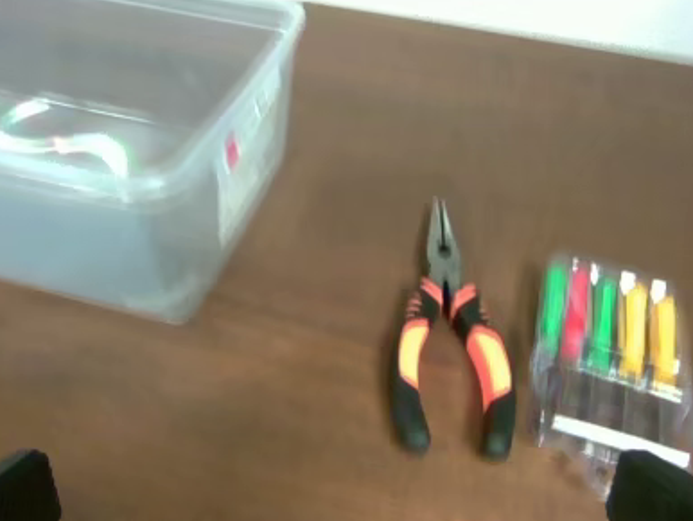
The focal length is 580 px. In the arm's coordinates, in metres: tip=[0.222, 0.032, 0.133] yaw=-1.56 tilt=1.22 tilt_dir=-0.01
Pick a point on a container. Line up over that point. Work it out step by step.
Container: pixel (613, 387)
Spot straight below the gripper: below the picture
Error right in the picture ≈ 0.142 m
Error up in the picture ≈ 0.112 m
Picture right, in the arm's axes = (cos(yaw), sin(yaw)) = (cos(-1.56), sin(-1.56)) = (0.011, -1.000)
Picture up, in the arm's axes = (-sin(yaw), cos(yaw)) = (1.000, 0.011)
Move = error right · picture right + error up · picture up = 0.142 · (0.011, -1.000) + 0.112 · (1.000, 0.011) = (0.114, -0.141) m
New position = tip + move = (0.222, 0.032) + (0.114, -0.141) = (0.336, -0.109) m
Distance to move = √(0.114² + (-0.141)²) = 0.181 m
Already lined up (within 0.02 m)? 0.181 ≥ 0.02, so no
